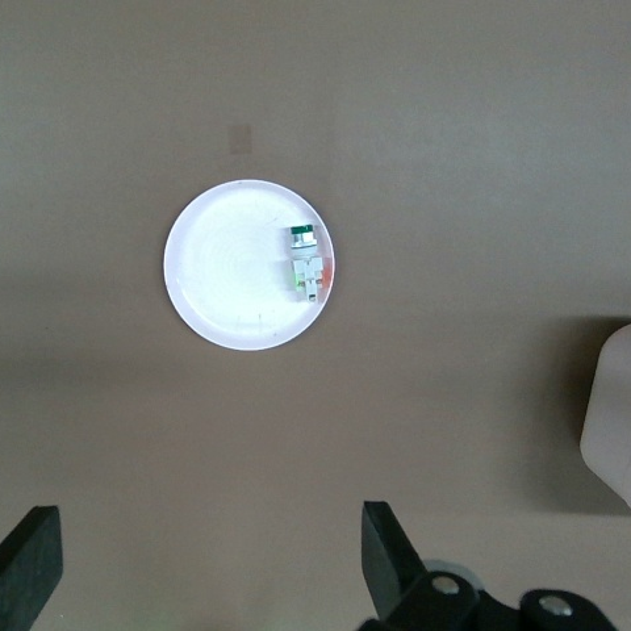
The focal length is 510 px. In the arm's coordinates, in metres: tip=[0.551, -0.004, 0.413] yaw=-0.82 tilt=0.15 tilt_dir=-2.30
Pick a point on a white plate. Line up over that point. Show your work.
White plate: pixel (233, 292)
Where the gripper would land: (232, 290)
Error right in the picture ≈ 0.001 m
Error up in the picture ≈ -0.002 m
Picture right, in the arm's axes = (cos(yaw), sin(yaw)) = (cos(-0.82), sin(-0.82)) = (0.682, -0.731)
Picture up, in the arm's axes = (-sin(yaw), cos(yaw)) = (0.731, 0.682)
Move = error right * picture right + error up * picture up = 0.001 * (0.682, -0.731) + (-0.002) * (0.731, 0.682) = (-0.001, -0.002) m
New position = tip + move = (0.551, -0.004) + (-0.001, -0.002) = (0.550, -0.006) m
Distance to move = sqrt((-0.001)^2 + (-0.002)^2) = 0.002 m
Lined up to begin with (within 0.02 m)? 0.002 < 0.02, so yes
